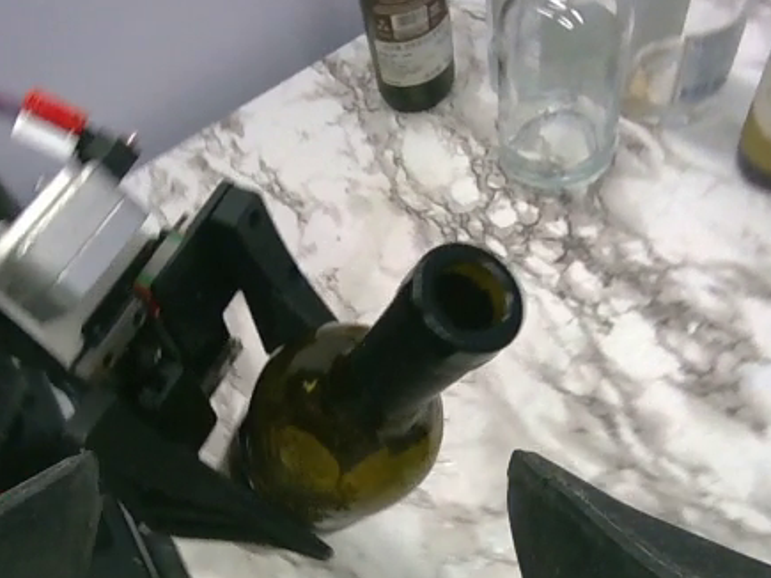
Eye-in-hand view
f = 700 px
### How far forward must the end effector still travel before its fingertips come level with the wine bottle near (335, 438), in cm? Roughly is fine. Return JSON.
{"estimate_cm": 6}

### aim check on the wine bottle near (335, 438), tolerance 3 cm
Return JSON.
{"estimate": false}

